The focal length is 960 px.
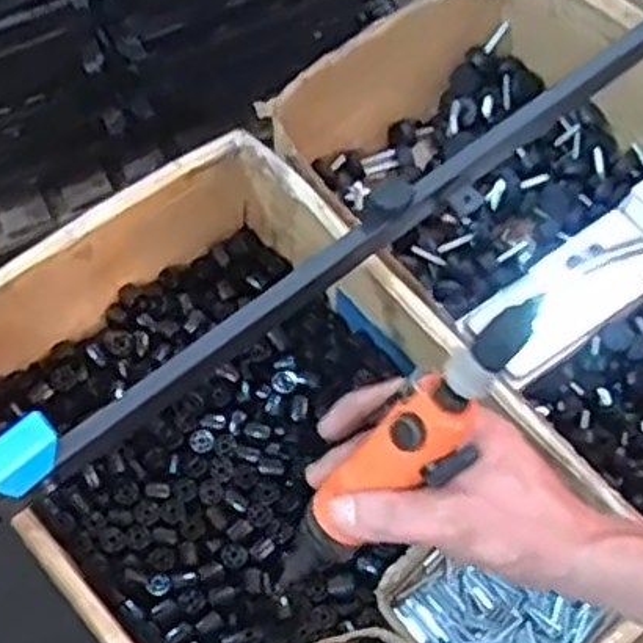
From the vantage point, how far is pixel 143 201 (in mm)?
815

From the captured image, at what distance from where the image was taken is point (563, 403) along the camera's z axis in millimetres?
853

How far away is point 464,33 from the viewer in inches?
41.20

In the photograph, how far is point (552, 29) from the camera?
1.007 metres

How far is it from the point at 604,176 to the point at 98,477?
573 millimetres

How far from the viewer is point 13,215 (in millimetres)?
1719

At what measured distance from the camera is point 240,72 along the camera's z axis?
187.1cm

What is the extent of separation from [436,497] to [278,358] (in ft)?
1.271

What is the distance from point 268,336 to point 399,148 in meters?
0.277

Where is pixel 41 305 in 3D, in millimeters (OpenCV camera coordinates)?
(-234, -11, 804)

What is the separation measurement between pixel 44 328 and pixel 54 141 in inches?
36.01

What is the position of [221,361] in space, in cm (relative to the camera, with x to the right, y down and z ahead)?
(-8.8, 3.7, 84.4)

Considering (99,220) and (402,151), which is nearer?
(99,220)

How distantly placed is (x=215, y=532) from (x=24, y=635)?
256 mm

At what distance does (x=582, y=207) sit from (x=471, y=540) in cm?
58.8

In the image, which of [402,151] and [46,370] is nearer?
[46,370]

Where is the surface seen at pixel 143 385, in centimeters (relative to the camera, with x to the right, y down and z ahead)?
(-15.6, 5.7, 83.5)

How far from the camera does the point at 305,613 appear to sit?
30.29 inches

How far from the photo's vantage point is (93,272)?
0.813m

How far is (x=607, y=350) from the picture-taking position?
0.866 metres
